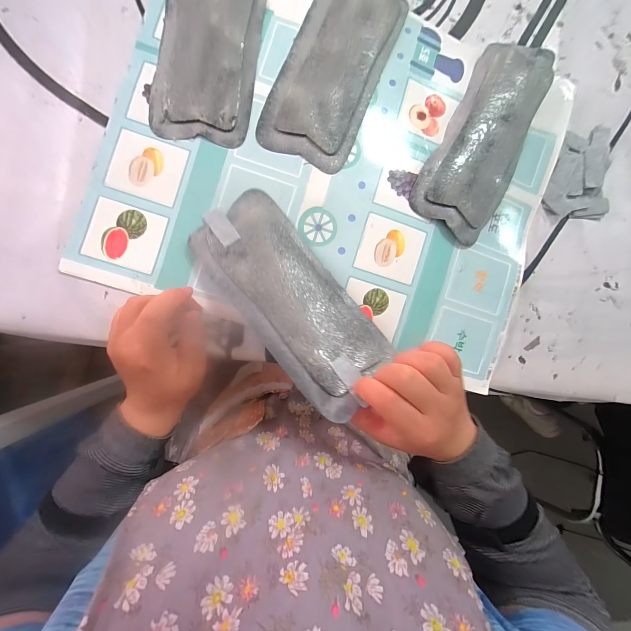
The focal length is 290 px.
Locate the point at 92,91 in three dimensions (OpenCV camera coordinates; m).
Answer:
(-0.218, -0.219, 0.288)

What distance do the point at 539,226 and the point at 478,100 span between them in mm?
164

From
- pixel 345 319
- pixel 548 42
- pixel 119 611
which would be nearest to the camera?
pixel 119 611

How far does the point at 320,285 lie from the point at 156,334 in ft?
0.487

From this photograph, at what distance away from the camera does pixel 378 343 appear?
28.1cm

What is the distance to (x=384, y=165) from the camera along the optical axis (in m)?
0.314

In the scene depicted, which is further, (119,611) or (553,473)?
(553,473)

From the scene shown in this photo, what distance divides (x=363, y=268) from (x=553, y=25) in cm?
39.6

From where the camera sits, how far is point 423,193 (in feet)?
1.036

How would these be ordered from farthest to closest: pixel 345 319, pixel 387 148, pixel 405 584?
1. pixel 387 148
2. pixel 345 319
3. pixel 405 584

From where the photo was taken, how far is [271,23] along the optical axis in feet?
1.007

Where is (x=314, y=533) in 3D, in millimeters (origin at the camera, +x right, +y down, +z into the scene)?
(-1, 158, 214)

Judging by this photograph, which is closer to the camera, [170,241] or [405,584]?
[405,584]

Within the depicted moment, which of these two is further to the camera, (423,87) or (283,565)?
(423,87)

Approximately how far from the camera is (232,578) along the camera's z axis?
195 mm

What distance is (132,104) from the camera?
292 mm

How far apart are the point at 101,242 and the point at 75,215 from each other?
0.034 meters

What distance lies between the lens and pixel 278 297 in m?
0.273

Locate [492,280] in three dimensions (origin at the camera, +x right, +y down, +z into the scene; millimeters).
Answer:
(206, -41, 342)

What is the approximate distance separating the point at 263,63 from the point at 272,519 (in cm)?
42.7

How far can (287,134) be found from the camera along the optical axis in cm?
30.1

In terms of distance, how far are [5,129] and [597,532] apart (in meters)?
1.428

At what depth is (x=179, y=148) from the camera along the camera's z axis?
29.6cm
